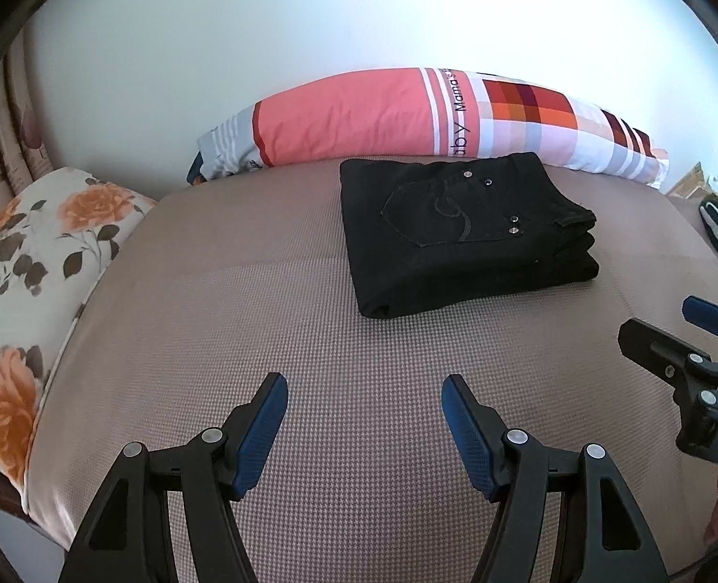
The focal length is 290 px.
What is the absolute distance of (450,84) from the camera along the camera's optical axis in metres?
0.360

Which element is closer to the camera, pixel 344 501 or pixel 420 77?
pixel 344 501

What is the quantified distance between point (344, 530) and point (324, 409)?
84 mm

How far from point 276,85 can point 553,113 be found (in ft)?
1.612

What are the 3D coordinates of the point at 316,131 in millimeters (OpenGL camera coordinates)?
(-70, 260, -421)

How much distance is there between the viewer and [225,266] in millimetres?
300

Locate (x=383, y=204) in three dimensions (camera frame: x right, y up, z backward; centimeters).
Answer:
(2.6, 9.1, -29.4)

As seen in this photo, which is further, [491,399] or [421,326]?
[421,326]

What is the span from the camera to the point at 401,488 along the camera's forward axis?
14.4cm

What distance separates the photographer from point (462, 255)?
0.741 feet

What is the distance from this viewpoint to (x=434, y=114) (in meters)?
0.376

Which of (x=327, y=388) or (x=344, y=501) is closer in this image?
(x=344, y=501)

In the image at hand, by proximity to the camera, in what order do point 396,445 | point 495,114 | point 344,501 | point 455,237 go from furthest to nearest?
point 495,114 > point 455,237 > point 396,445 > point 344,501

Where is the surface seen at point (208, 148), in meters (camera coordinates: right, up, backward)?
(-0.294, 0.280, -0.466)

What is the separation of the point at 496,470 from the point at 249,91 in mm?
619

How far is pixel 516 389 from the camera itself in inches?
6.98

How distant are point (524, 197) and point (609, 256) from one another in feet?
0.451

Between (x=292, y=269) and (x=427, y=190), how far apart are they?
0.171m

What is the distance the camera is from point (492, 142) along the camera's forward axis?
390 mm

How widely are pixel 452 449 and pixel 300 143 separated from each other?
47.0cm

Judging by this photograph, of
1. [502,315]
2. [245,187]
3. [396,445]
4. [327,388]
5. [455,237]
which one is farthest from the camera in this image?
[245,187]

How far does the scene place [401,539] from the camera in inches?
4.78

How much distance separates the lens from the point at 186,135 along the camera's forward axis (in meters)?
0.483
